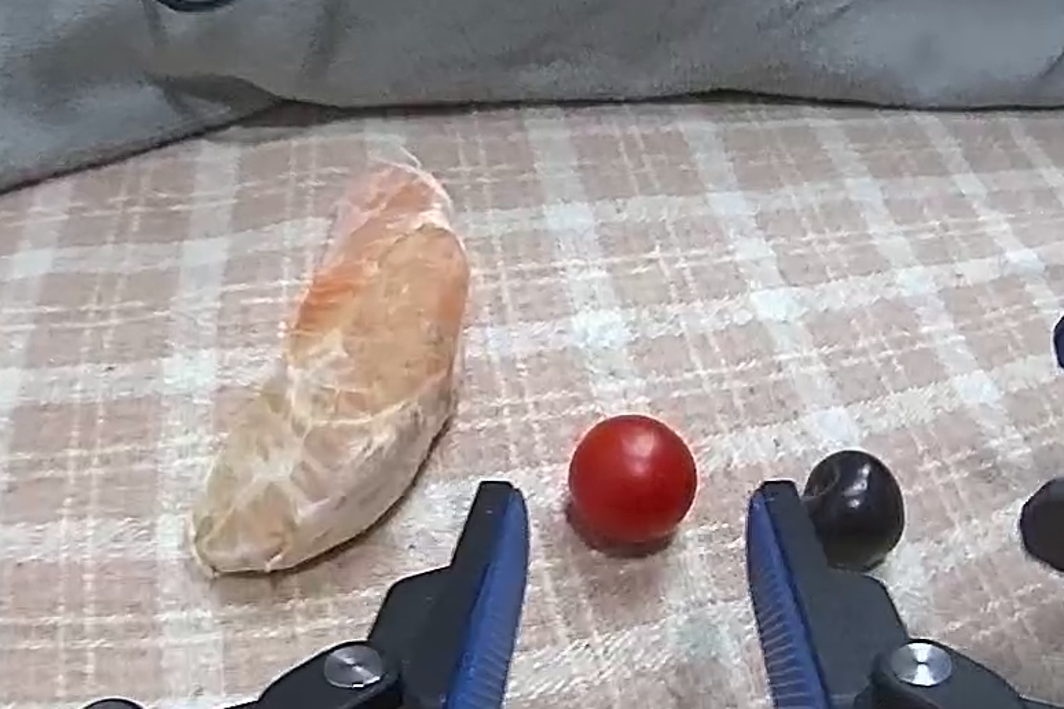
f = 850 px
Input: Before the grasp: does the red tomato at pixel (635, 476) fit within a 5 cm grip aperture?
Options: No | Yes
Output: Yes
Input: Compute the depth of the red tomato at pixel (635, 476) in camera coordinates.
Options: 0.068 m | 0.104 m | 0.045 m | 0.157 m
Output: 0.157 m
